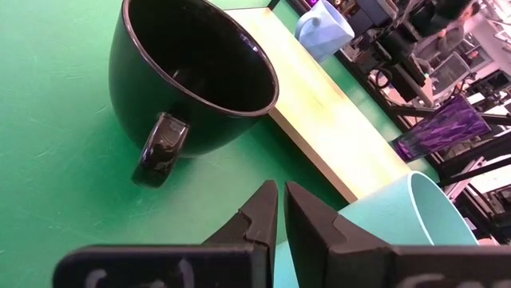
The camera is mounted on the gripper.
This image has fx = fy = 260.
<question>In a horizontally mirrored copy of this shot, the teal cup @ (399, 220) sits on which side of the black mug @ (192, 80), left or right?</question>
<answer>left</answer>
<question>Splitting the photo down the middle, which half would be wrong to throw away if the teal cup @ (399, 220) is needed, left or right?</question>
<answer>right</answer>
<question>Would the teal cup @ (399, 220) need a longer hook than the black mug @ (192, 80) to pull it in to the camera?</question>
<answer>no</answer>
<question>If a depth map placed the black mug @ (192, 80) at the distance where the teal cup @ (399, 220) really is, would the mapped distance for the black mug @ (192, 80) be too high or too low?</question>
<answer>too low</answer>
